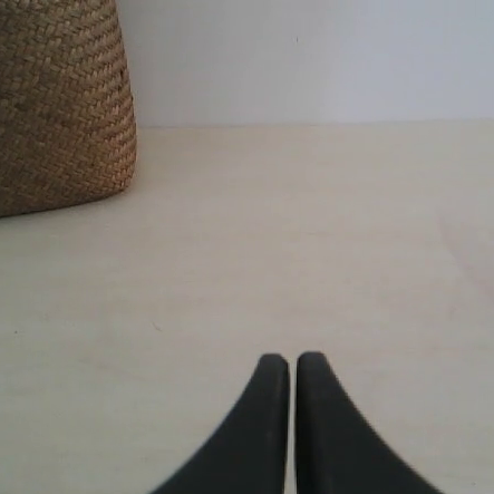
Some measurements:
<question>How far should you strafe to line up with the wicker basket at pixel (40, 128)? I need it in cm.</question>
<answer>21.2 cm to the left</answer>
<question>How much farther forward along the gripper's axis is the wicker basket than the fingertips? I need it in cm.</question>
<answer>37.1 cm</answer>
